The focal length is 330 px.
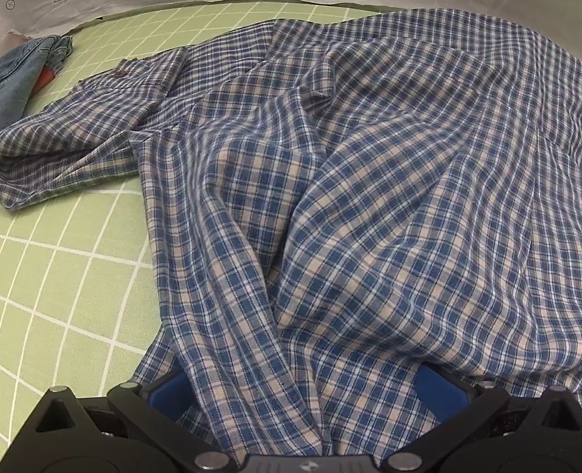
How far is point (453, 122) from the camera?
209mm

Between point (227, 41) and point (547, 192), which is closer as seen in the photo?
point (547, 192)

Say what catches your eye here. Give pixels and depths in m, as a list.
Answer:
- green sheet (47, 277): 0.175 m
- blue-and-white checked shirt (396, 211): 0.167 m

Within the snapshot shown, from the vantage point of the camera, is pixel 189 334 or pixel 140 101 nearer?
pixel 189 334

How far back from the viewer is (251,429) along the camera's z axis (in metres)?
0.111

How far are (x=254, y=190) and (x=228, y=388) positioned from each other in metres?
0.096

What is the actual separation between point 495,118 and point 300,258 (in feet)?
0.565

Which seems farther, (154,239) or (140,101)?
(140,101)

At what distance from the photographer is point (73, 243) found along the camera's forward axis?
0.185 metres

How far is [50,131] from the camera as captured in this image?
19.1cm

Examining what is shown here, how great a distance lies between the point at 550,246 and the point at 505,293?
0.189ft

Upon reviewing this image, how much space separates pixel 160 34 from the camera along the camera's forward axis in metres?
0.320

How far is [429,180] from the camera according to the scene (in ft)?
0.570

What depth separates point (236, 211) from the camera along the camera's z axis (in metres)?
0.162

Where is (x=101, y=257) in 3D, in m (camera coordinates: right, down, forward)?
(-0.119, 0.009, 0.178)

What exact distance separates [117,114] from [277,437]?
24.2 cm

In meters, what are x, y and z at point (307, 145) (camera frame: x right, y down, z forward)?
(0.009, -0.051, 0.178)

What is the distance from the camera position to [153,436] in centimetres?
6.1
